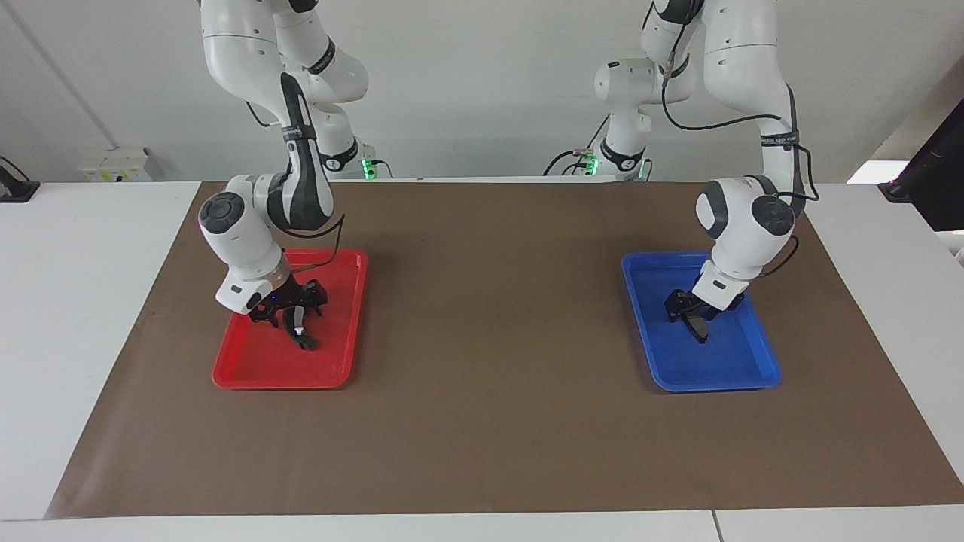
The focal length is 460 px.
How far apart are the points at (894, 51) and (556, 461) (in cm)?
194.6
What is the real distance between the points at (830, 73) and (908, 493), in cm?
155.8
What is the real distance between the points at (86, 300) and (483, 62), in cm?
133.1
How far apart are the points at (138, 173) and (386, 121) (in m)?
1.027
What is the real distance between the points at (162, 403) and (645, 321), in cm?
97.4
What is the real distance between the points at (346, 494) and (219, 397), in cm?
31.9
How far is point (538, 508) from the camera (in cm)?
78.7
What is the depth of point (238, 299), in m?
0.784
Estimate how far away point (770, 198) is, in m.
0.739
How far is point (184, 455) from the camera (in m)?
0.828
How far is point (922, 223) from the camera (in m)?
1.207
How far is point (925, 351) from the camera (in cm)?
98.8
